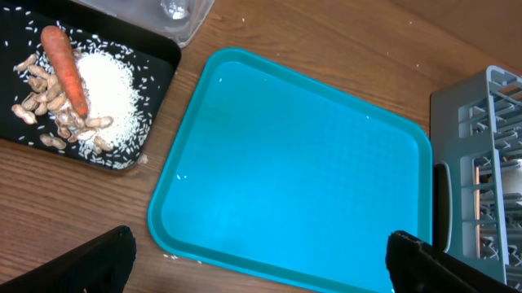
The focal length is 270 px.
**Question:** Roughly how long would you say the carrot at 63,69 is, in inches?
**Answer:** close to 4.7 inches

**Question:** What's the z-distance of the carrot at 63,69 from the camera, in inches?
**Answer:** I'd estimate 12.2 inches.

